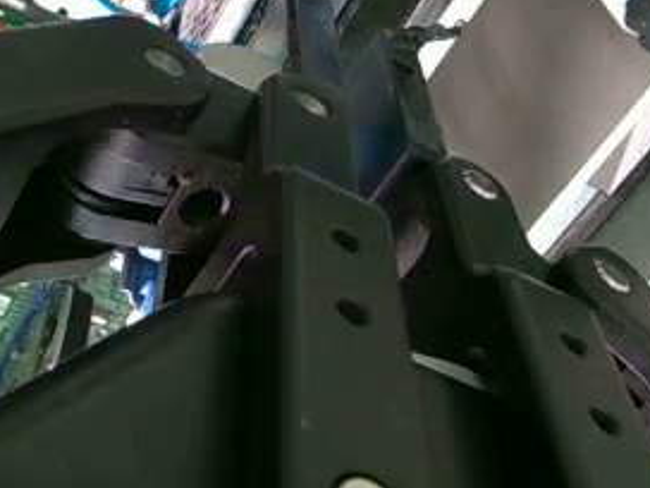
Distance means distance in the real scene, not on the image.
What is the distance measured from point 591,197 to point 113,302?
258 millimetres

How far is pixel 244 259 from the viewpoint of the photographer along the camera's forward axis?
96 mm

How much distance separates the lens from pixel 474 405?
3.71 inches

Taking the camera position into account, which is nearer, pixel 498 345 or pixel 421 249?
pixel 498 345

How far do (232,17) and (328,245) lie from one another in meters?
0.115

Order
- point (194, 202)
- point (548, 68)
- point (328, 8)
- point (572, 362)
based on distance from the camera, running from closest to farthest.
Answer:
point (572, 362), point (194, 202), point (328, 8), point (548, 68)

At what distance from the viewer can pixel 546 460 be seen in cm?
8.5

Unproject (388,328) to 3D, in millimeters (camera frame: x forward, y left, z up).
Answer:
(85, -5, -7)

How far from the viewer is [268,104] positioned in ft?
0.374

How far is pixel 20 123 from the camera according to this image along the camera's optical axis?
0.290 ft

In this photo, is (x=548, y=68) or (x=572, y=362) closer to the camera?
(x=572, y=362)

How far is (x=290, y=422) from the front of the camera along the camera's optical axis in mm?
71

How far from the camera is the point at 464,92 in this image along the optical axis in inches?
12.54

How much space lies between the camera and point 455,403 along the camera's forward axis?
0.093 metres

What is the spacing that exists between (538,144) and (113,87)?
0.560 feet

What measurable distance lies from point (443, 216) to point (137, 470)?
0.201 feet

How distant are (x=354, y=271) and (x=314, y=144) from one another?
0.98 inches

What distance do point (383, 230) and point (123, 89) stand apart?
3.2 cm

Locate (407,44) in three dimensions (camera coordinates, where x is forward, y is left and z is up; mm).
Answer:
(162, -14, 34)

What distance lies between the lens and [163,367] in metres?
0.079

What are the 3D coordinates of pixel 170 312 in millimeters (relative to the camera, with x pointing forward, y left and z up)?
(86, 14, -6)

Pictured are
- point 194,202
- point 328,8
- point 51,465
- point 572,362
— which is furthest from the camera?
point 328,8

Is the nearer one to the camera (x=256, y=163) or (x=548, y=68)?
(x=256, y=163)
